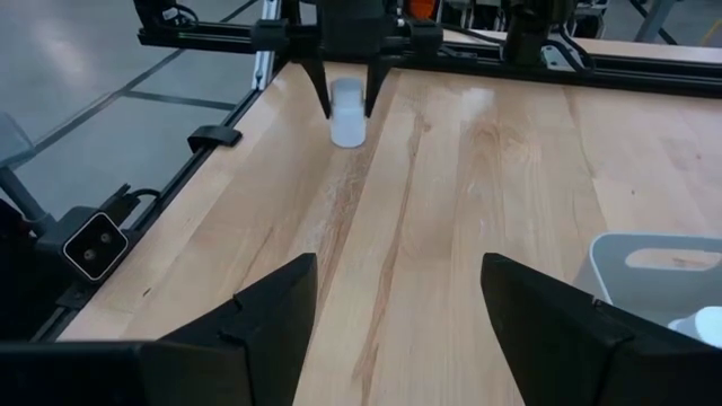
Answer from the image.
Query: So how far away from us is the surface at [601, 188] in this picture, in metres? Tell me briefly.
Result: Depth: 0.373 metres.
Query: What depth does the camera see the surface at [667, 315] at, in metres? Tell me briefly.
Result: Roughly 0.260 metres from the viewpoint.
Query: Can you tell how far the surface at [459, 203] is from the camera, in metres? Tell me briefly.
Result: 0.361 metres, roughly.
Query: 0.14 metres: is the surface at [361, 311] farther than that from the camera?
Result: Yes
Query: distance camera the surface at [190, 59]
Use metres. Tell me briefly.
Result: The surface at [190, 59] sits about 2.545 metres away.
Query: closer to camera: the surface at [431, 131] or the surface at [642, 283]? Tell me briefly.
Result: Closer: the surface at [642, 283]
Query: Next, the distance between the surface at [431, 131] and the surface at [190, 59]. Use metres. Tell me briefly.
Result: approx 2.636 metres
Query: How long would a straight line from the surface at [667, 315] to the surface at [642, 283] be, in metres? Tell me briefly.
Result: It's about 0.042 metres.
